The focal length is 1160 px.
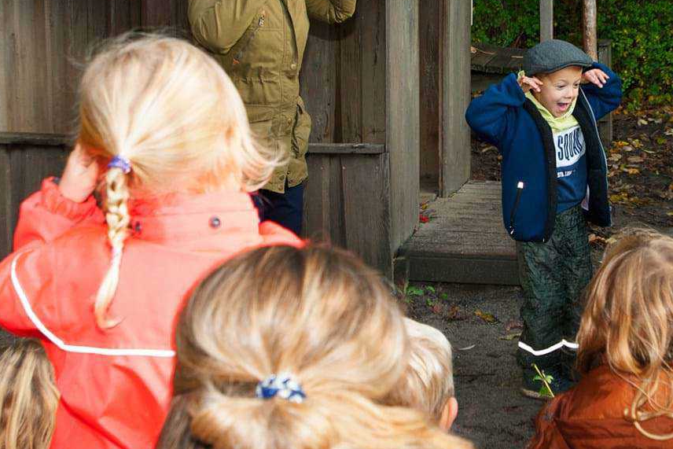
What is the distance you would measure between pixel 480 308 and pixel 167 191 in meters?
4.33

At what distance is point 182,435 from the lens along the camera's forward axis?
1.61 meters

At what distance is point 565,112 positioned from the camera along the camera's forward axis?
4.88m

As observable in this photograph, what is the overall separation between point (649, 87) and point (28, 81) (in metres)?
7.56

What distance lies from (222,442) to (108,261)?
0.92 meters

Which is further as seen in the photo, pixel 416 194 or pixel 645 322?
pixel 416 194

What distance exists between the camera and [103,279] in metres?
2.34

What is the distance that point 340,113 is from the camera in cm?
712

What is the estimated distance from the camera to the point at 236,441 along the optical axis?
152 centimetres

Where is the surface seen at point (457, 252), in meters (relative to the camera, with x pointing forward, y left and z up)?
(6.74, -0.70, -0.16)

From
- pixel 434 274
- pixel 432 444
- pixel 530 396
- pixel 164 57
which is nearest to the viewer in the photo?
pixel 432 444

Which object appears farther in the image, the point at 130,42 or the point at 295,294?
the point at 130,42

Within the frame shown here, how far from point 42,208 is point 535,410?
2.98 meters

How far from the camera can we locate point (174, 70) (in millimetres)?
2325

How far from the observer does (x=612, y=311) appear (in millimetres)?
2628

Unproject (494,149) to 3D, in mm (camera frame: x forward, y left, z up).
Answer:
(10937, -1501, 704)

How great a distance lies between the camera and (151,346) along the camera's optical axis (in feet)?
7.62

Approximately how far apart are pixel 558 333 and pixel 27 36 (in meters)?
3.90

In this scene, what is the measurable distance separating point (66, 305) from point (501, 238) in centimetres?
489

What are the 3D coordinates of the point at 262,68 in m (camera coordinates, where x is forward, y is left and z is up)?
(5.36, 0.33, 0.72)

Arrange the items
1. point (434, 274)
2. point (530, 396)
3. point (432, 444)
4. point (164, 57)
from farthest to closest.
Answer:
point (434, 274) > point (530, 396) > point (164, 57) > point (432, 444)

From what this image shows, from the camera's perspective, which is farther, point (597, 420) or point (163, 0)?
point (163, 0)

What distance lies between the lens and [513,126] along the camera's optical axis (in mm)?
4836
